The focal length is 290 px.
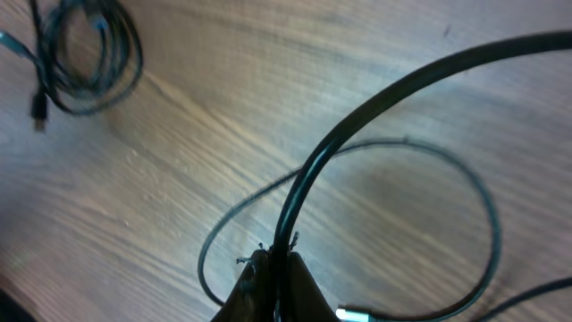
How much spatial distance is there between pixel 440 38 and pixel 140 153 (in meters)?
0.295

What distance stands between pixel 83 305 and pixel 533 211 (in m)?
0.474

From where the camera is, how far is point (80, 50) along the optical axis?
1.033ft

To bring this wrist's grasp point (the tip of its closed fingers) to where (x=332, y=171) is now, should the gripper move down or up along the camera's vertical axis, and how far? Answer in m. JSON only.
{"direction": "up", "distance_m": 0.025}

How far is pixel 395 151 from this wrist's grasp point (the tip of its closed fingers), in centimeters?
16.8

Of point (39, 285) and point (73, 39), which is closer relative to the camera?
point (73, 39)

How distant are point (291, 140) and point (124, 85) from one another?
0.191m

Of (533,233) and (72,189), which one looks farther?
(72,189)

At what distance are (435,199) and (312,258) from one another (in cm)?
11.5

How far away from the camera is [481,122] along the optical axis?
0.212m

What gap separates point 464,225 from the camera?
22.2 cm

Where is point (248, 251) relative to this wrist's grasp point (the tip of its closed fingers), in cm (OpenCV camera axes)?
(-3.3, 5.4, 18.5)

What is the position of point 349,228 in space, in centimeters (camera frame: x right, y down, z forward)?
(5.7, 5.9, 24.8)

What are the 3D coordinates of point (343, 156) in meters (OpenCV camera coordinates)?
(0.051, -0.003, 0.244)

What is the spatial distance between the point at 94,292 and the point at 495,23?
1.572ft

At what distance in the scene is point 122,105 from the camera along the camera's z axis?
306mm

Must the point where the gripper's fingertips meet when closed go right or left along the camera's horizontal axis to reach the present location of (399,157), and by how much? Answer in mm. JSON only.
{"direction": "right", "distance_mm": 92}

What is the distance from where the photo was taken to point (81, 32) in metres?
0.312

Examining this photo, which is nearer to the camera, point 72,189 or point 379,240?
point 379,240

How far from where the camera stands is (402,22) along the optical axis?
22.1 centimetres

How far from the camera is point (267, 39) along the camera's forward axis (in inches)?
9.95

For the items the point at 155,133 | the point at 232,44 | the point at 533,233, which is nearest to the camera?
the point at 533,233

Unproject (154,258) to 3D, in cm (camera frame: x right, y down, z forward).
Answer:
(-14.1, 10.7, 31.4)

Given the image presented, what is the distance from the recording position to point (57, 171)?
344 mm

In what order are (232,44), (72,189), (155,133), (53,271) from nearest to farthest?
1. (232,44)
2. (155,133)
3. (72,189)
4. (53,271)

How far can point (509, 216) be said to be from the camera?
8.37 inches

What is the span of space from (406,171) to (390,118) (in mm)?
44
